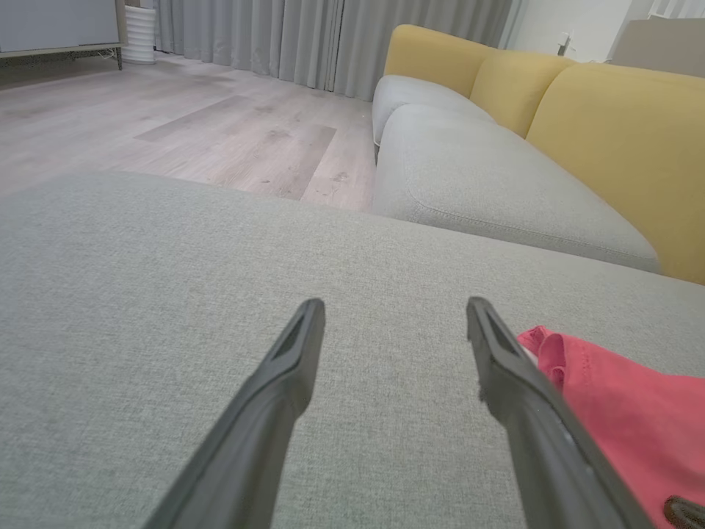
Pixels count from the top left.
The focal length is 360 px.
nearer the camera, the spot at (603,226) or the spot at (438,387)	The spot at (438,387).
the spot at (579,383) distance from viewpoint	18 centimetres.
the spot at (438,387) to the spot at (104,461) dist	18 centimetres.
the spot at (140,391) camera depth	20 centimetres.
est. distance the spot at (405,309) to the spot at (579,383)	13 centimetres.
nearest to cam (the spot at (104,461)|the spot at (102,72))	The spot at (104,461).
lens-to-spot at (405,309) distance	28 centimetres.
